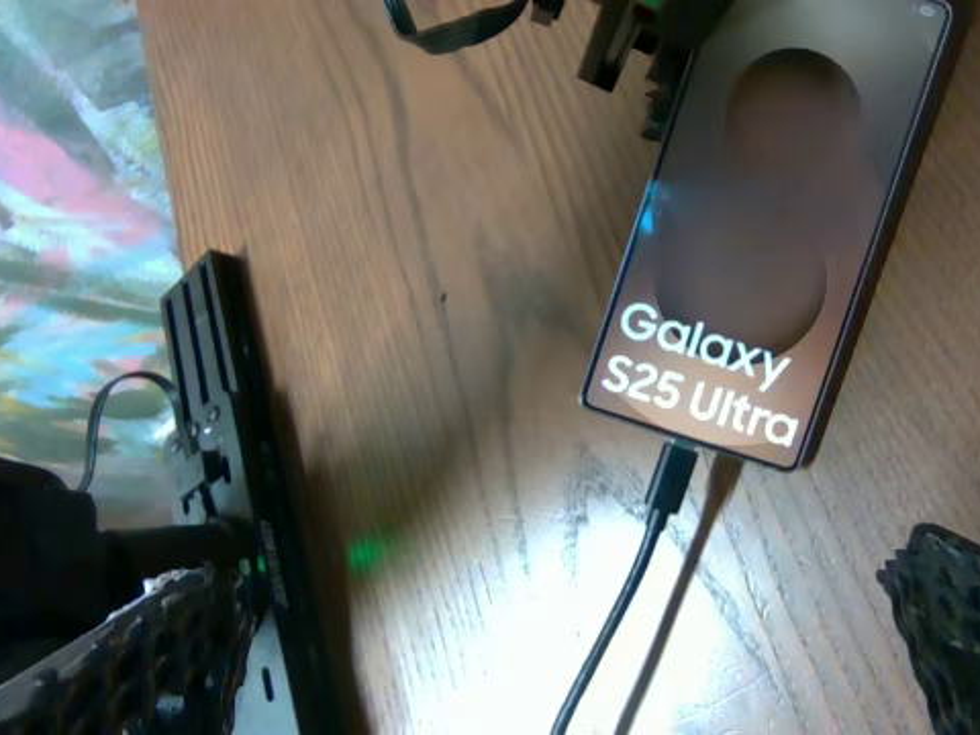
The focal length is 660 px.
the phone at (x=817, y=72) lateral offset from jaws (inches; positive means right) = 3.4
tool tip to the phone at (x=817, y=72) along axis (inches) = 6.2
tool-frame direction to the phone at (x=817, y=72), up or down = up
